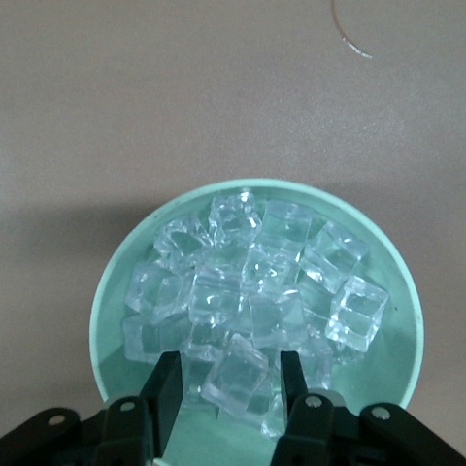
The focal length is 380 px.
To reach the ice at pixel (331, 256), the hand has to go right.
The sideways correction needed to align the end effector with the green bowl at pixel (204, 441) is 1.2 cm to the left.
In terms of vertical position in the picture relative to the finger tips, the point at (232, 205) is further up.
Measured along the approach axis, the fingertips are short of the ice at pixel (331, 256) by 0.7 cm.
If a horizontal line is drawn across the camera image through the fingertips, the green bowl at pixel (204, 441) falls below it.
